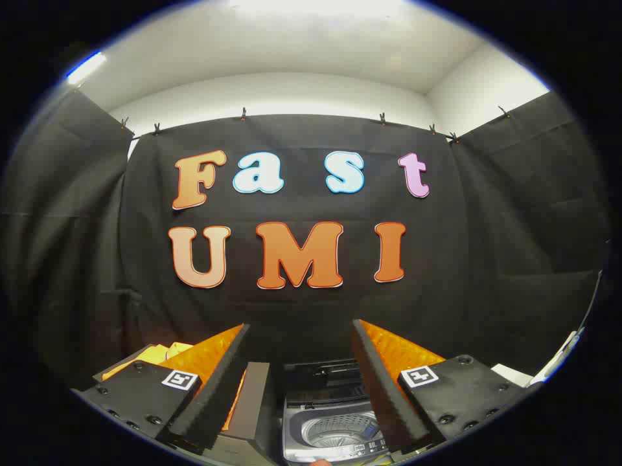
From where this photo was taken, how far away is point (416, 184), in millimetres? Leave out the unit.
1020

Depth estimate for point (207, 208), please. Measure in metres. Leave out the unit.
0.860

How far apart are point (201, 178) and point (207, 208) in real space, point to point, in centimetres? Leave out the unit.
18.2

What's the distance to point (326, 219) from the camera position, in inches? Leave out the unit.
36.2

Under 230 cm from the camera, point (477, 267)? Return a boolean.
true

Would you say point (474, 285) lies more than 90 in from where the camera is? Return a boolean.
false

